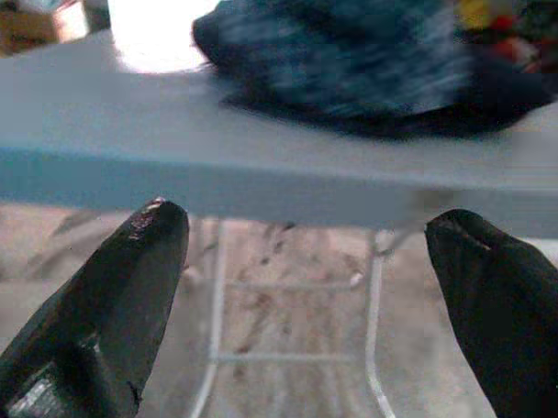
What's the length of the vector from the spot at pixel 491,252 to the spot at pixel 265,82? Answer in inches. Leave out the unit.
10.0
Compute the depth of the spot at pixel 218,259 in camera coordinates. Answer in inches. Leave out the unit.
30.8
Is the spot at pixel 278,77 more distant from the camera than 20 inches?
No
What's the depth of the spot at pixel 265,82 in this frame? Answer in inches. Leave out the unit.
11.7
